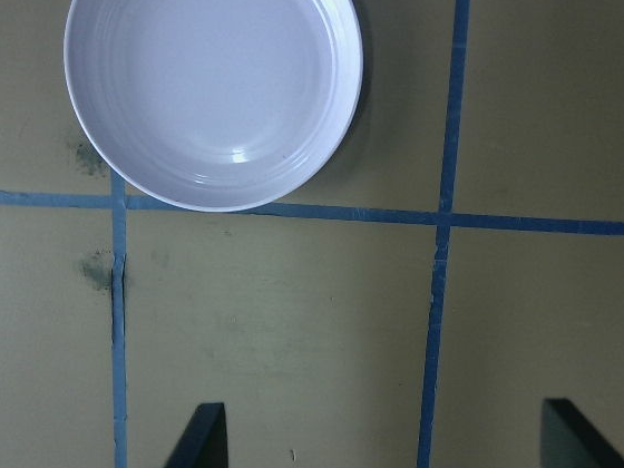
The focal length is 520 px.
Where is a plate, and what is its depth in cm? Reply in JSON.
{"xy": [214, 69], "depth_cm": 36.3}
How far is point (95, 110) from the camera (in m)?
0.35
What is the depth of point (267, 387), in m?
0.40
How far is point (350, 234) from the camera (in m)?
0.38
